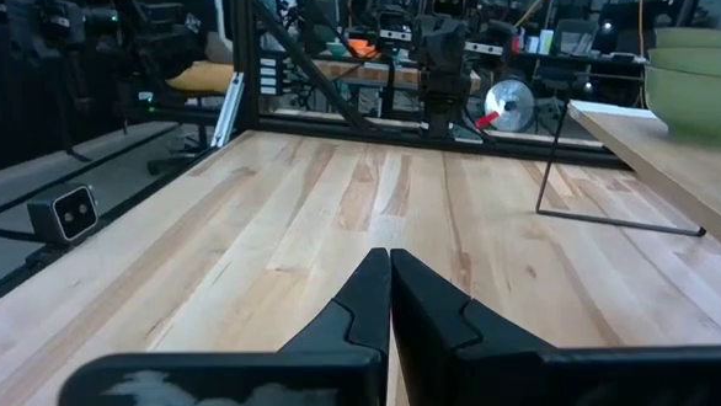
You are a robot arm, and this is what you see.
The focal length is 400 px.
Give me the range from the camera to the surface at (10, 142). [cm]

Roughly 244.2 cm.

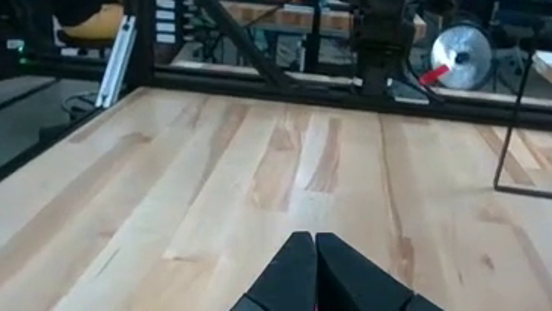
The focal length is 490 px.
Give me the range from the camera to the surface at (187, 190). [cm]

Roughly 47.3 cm.

